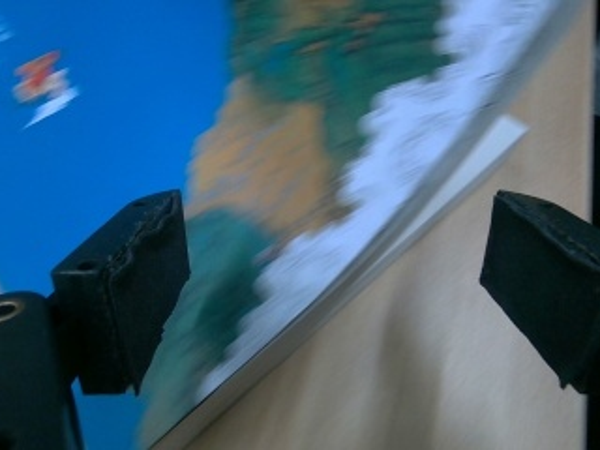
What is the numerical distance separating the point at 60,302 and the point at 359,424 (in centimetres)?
9.3

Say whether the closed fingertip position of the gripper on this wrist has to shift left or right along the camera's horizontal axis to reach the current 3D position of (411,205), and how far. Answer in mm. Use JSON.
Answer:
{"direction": "right", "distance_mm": 31}

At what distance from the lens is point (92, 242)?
7.8 centimetres

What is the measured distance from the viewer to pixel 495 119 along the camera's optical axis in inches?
6.89

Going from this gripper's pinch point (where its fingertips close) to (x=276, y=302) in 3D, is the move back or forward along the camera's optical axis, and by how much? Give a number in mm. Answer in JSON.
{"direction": "forward", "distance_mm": 30}

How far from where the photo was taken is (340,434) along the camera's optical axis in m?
0.123

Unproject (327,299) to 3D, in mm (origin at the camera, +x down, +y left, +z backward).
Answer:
(26, -10, -142)

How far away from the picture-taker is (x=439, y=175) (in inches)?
6.39

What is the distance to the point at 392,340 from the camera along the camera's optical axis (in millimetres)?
134

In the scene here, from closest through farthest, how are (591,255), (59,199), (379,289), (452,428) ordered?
(591,255), (452,428), (379,289), (59,199)

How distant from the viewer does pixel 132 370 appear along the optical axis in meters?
0.075

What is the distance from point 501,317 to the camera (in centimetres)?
13.5

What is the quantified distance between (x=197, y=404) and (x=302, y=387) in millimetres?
34

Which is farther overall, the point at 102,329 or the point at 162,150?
the point at 162,150

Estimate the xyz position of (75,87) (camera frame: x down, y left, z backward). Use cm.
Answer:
(-6.6, 10.7, -19.6)

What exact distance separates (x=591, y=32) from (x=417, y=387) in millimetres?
196

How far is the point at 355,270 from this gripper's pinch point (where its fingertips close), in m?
0.038

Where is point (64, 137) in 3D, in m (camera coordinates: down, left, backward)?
(-0.039, 0.105, -0.183)

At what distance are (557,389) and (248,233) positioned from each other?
0.376 ft

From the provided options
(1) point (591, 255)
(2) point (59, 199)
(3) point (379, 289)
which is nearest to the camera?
(1) point (591, 255)

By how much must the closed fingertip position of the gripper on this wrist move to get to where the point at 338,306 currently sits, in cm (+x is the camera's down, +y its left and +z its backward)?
(2.6, -0.1, -2.9)

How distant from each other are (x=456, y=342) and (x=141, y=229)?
0.104 metres

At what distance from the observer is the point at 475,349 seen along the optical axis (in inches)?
5.17

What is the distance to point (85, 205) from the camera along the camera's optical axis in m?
0.166

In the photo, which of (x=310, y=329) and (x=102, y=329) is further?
(x=310, y=329)

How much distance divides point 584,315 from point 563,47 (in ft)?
0.589

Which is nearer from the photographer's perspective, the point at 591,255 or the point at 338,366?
the point at 591,255
